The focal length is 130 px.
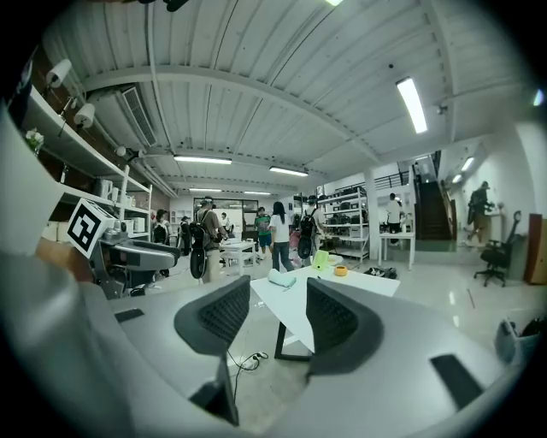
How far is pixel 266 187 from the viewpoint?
5296 millimetres

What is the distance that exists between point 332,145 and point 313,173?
1516mm

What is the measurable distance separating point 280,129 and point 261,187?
124.74 inches

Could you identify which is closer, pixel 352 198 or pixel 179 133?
pixel 179 133

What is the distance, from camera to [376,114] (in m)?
1.500

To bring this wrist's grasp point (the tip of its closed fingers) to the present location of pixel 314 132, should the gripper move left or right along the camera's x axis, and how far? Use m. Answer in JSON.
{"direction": "right", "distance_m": 0.753}

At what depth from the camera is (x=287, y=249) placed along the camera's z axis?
2.412 metres

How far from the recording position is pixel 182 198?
5.077m

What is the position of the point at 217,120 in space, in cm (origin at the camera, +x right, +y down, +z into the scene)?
(-98.3, -164.1, 177.5)

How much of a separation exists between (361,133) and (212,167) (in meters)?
3.931

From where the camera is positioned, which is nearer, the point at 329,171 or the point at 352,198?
the point at 352,198

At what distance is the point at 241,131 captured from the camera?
7.055 feet

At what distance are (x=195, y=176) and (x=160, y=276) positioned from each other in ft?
11.271

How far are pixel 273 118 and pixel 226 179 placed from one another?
3.366m

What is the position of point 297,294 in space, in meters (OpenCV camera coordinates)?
(0.117, 0.425, 0.649)

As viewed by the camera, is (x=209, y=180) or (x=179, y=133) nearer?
(x=179, y=133)

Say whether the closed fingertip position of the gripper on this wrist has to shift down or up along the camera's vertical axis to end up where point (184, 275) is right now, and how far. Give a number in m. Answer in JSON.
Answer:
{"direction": "down", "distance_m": 1.327}

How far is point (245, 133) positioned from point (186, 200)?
4.593 metres

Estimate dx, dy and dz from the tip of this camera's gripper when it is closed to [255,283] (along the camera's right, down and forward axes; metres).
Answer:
(-0.127, 0.394, 0.710)

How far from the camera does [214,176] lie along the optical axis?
14.179 ft

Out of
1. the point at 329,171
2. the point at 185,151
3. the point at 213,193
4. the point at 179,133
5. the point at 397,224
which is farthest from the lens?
the point at 213,193

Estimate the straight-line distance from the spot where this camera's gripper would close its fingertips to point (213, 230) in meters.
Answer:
2.014

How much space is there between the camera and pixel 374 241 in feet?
10.052

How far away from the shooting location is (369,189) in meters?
3.178

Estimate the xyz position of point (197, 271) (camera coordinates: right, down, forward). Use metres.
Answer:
(-1.076, 0.747, 1.557)

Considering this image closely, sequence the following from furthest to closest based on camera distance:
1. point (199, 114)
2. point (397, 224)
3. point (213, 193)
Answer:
point (213, 193) → point (397, 224) → point (199, 114)

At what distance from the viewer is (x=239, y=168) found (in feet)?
12.675
